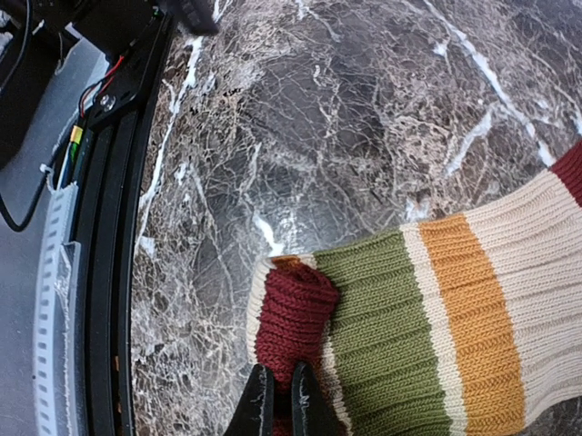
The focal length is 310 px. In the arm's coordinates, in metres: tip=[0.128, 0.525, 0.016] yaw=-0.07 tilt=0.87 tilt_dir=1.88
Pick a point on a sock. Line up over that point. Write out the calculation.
Sock: at (451, 336)
Going straight down, the gripper lands at: (283, 376)
Offset right in the picture ≈ 0.053 m
Offset up in the picture ≈ 0.011 m
Picture right, in the arm's axes = (cos(yaw), sin(yaw)) = (cos(-0.07), sin(-0.07)) = (0.998, -0.070)
Picture up, in the arm's axes = (-sin(yaw), cos(yaw)) = (0.070, 0.998)
Move = offset right × picture right + offset up × picture up = 0.053 × (0.998, -0.070) + 0.011 × (0.070, 0.998) = (0.054, 0.007) m
Target = tip + move = (0.128, 0.525) + (0.054, 0.007) = (0.182, 0.532) m
Distance to move = √(0.054² + 0.007²) = 0.054 m
Lined up before the move (within 0.02 m)? 0.054 ≥ 0.02, so no
